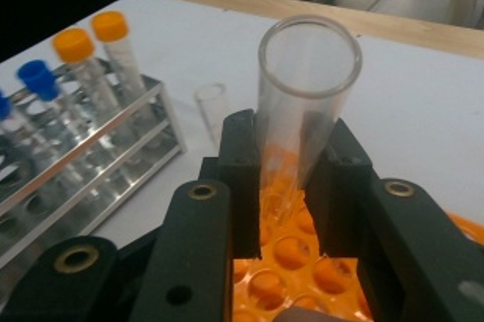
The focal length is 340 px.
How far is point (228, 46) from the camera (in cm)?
41.9
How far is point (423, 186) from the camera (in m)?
0.247
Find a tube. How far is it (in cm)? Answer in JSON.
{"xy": [313, 98], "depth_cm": 6.4}
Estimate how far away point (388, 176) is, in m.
0.253
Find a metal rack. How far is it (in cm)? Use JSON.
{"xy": [5, 208], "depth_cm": 18.8}
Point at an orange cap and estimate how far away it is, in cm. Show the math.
Position in the image: (109, 21)
Edges: (94, 31), (125, 21)
Apparent size = √((125 - 94)² + (31 - 21)²) = 33 px
Actual size ≈ 2.0 cm
Depth = focal length · actual size / apparent size = 340 · 2.0 / 33 = 20.6 cm
